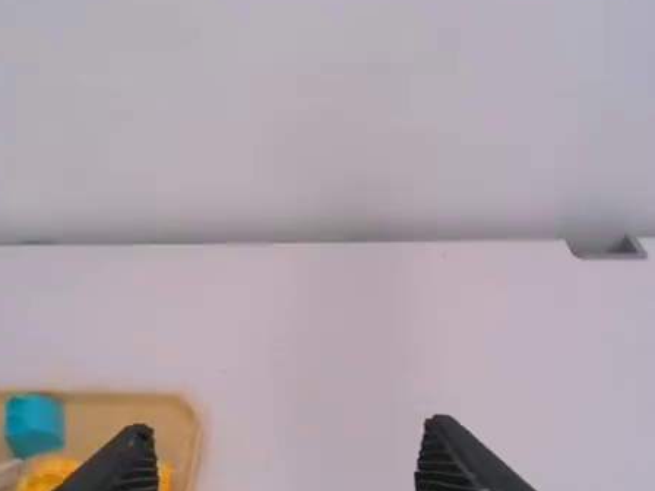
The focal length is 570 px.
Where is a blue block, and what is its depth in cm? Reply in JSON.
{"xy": [34, 427], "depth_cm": 38.8}
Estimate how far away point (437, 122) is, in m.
0.51
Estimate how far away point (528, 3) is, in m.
0.45
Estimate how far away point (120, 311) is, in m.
0.51
